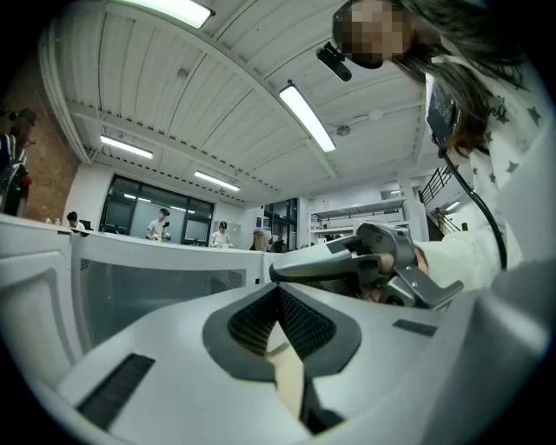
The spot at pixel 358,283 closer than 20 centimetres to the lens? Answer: yes
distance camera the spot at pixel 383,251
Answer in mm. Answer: 118 millimetres
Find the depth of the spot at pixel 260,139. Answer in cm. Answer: 191.5 centimetres
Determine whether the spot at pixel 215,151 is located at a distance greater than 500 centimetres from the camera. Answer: no
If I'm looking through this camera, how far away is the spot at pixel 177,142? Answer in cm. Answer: 177.6 centimetres
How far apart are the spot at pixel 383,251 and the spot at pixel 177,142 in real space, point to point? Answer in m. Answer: 2.873 metres
